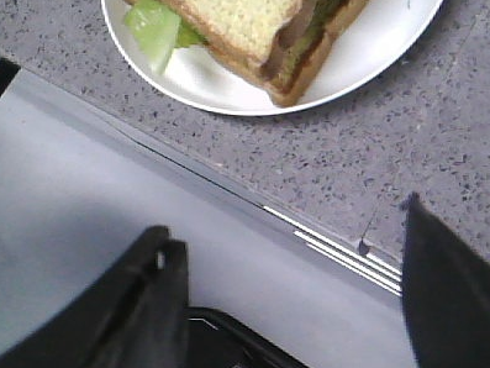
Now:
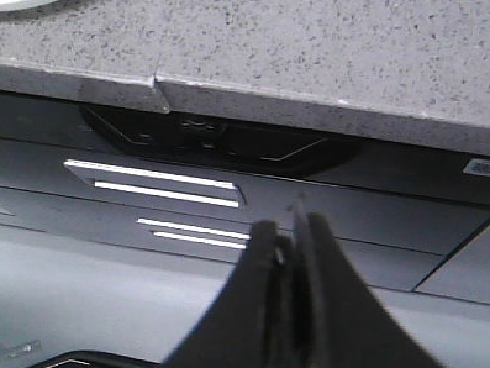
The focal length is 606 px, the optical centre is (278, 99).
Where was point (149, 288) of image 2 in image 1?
[288, 272]
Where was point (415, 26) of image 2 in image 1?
out of view
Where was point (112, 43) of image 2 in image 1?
[325, 181]
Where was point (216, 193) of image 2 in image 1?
hidden
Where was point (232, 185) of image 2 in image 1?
hidden
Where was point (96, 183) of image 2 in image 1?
hidden
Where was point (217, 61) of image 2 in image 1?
hidden
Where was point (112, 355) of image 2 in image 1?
[240, 323]
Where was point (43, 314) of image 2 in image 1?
[190, 262]
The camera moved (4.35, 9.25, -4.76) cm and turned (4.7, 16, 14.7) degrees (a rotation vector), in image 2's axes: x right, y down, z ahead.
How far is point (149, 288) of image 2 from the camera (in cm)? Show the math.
In image 1: (288, 272)
Lens distortion: small
Corrected for the turn = (288, 272) rotated by (-4.7, -16, -14.7) degrees = (168, 346)
Disparity in y = 346 − 288 = 58 px
Pixels from centre = 346 − 99 = 247 px
Depth = (focal length × move down − pixels from centre × move ahead) ÷ disparity = (606 × 9.25 − 247 × (-4.76)) ÷ 58 = (5605.5 − (-1175.72)) ÷ 58 = 6781.22 ÷ 58 = 116.9 cm
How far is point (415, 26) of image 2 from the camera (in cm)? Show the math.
In image 1: out of view, so can't triangulate
Depth ≈ 31.2 cm
